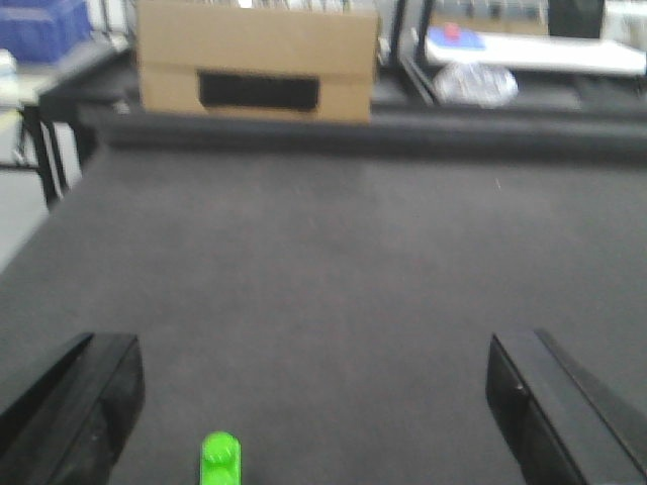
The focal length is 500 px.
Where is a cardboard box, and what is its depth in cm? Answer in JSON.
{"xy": [212, 58], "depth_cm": 98.1}
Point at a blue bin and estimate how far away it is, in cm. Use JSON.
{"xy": [38, 29], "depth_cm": 144.8}
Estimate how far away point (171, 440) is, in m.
0.471
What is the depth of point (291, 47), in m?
0.976
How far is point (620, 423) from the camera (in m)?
0.082
